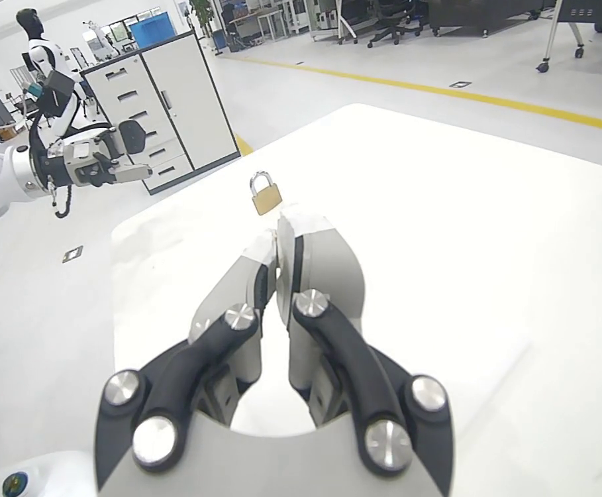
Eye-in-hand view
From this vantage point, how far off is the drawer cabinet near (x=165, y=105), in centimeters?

approx. 218.6 cm

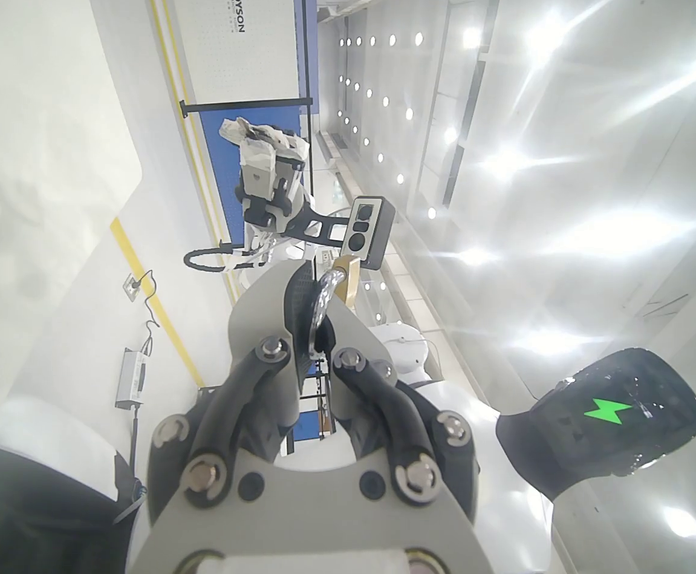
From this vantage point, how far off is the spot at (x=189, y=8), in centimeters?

approx. 201.7 cm

